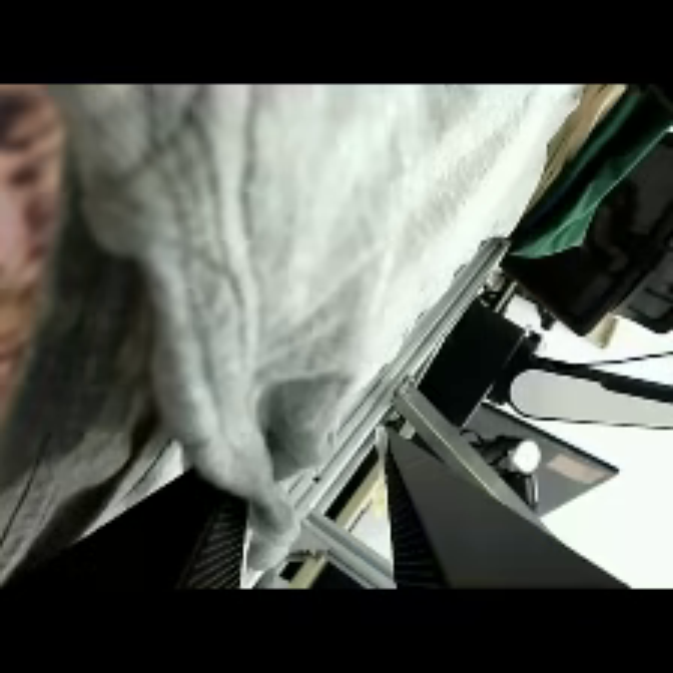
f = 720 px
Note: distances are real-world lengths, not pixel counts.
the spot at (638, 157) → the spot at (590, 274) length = 34 in
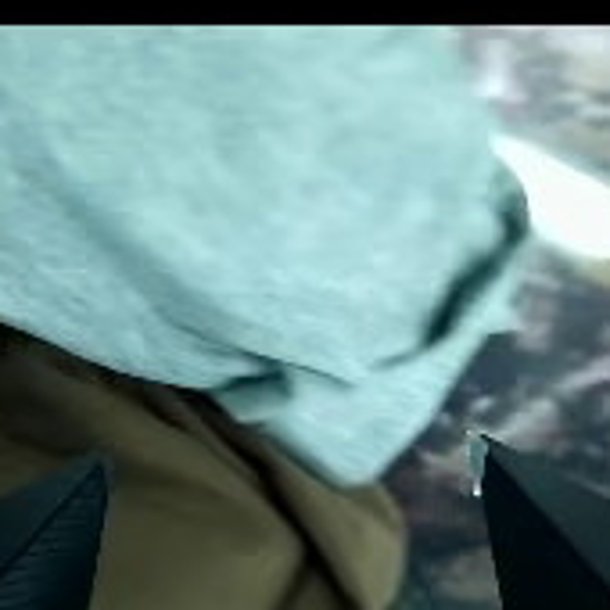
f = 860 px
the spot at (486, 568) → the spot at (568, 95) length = 8 in
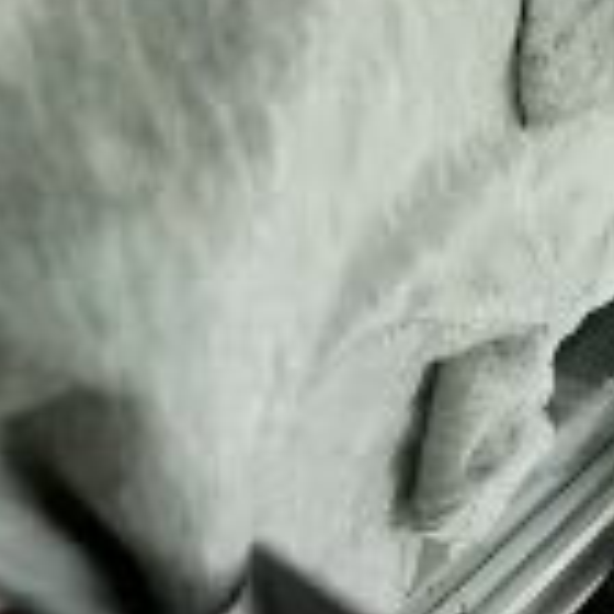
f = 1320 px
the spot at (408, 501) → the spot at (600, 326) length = 5 in
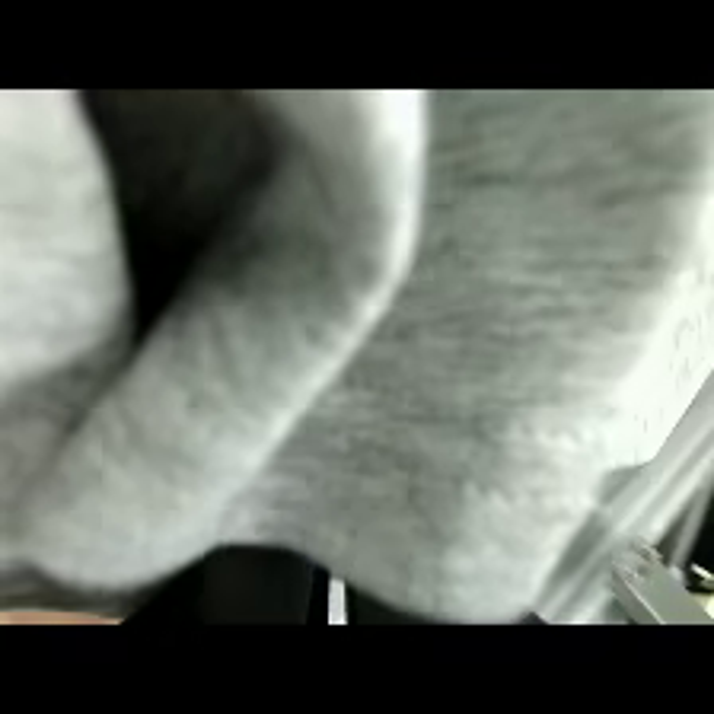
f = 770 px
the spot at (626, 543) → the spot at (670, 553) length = 3 in
